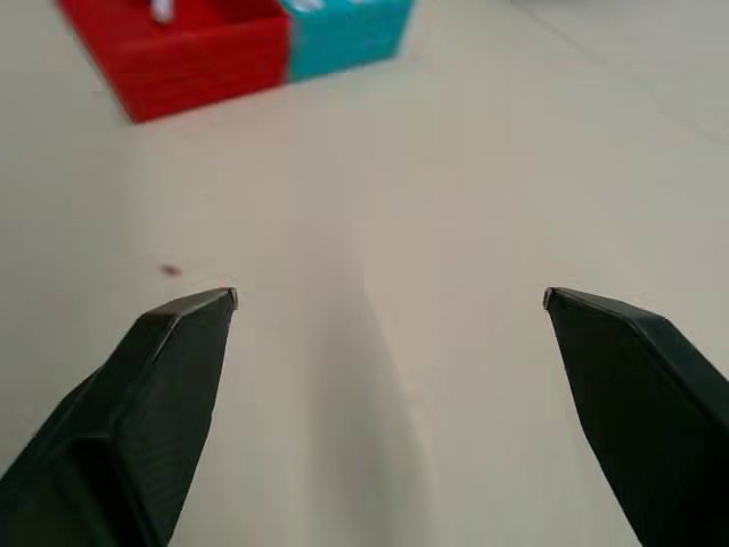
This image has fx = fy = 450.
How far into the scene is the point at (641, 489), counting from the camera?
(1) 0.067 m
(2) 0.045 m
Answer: 1
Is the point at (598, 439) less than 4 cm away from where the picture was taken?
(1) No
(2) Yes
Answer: 1
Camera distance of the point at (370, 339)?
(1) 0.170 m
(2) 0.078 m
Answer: 1
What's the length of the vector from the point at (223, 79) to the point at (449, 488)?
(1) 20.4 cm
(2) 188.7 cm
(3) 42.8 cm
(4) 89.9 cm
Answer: 1
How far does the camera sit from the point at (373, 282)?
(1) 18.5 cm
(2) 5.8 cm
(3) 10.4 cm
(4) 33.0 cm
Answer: 1
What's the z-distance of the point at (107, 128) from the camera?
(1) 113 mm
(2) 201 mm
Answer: 2
